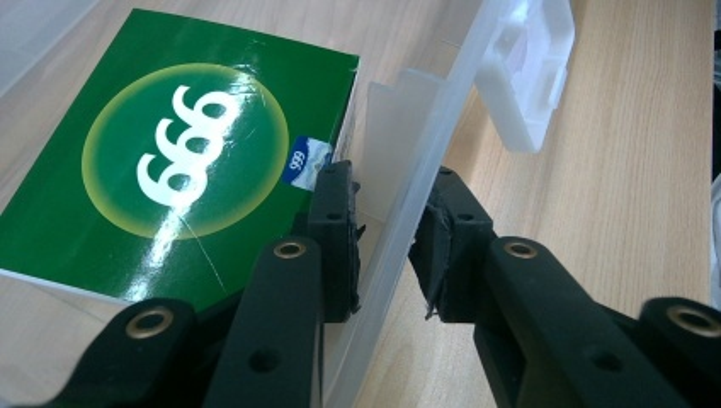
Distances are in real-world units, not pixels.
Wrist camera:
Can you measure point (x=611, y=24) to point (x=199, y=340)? 288 millimetres.
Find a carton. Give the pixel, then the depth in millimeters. (x=170, y=160), 99 millimetres
